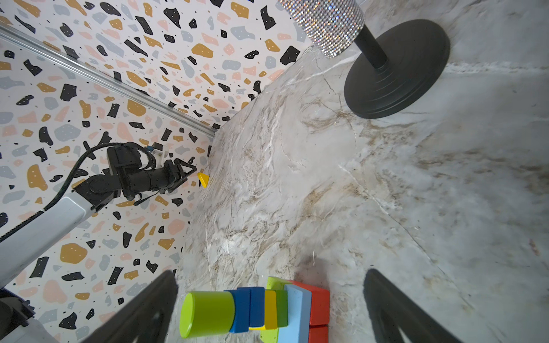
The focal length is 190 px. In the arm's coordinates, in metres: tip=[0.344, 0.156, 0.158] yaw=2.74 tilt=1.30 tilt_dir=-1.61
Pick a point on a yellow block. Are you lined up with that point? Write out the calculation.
Yellow block: at (271, 324)
Spot straight below the gripper: (397, 298)
Gap right in the image ≈ -0.093 m
Gap up in the image ≈ -0.014 m
Image right, in the arm's axes = (cos(yaw), sin(yaw)) = (cos(2.74), sin(2.74)) = (-0.920, 0.391)
Image up, in the arm's axes = (-sin(yaw), cos(yaw)) = (-0.391, -0.920)
Move = gap right * image right + gap up * image up = -0.093 * (-0.920, 0.391) + (-0.014) * (-0.391, -0.920) = (0.091, -0.023) m
Goal = tip + move = (0.344, 0.156) + (0.091, -0.023) = (0.435, 0.133) m
Length of the move = sqrt(0.091^2 + (-0.023)^2) = 0.094 m
Lined up (within 0.02 m)? 0.094 >= 0.02, so no
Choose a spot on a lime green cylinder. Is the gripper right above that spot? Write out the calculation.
Lime green cylinder: at (208, 307)
Spot straight below the gripper: (397, 298)
Gap right in the image ≈ -0.096 m
Gap up in the image ≈ -0.004 m
Image right, in the arm's axes = (cos(yaw), sin(yaw)) = (cos(2.74), sin(2.74)) = (-0.920, 0.391)
Image up, in the arm's axes = (-sin(yaw), cos(yaw)) = (-0.391, -0.920)
Move = gap right * image right + gap up * image up = -0.096 * (-0.920, 0.391) + (-0.004) * (-0.391, -0.920) = (0.090, -0.034) m
Goal = tip + move = (0.344, 0.156) + (0.090, -0.034) = (0.434, 0.122) m
Length of the move = sqrt(0.090^2 + (-0.034)^2) = 0.096 m
Lined up (within 0.02 m)? 0.096 >= 0.02, so no
